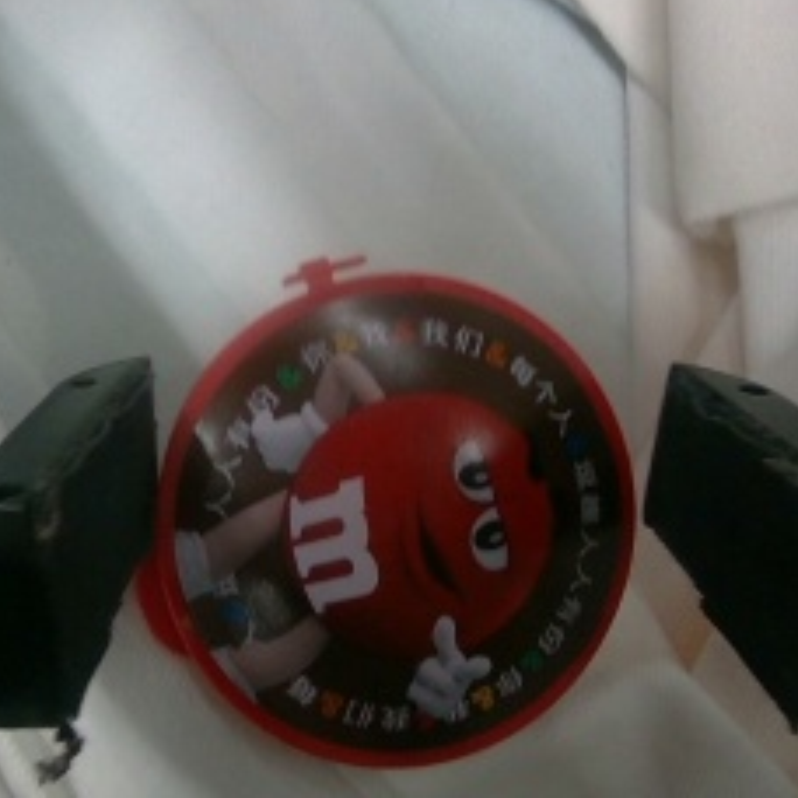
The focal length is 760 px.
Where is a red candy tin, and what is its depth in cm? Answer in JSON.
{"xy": [393, 519], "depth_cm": 9.6}
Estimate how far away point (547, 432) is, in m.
0.098
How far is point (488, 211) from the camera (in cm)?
17.9
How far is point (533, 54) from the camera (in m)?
0.182
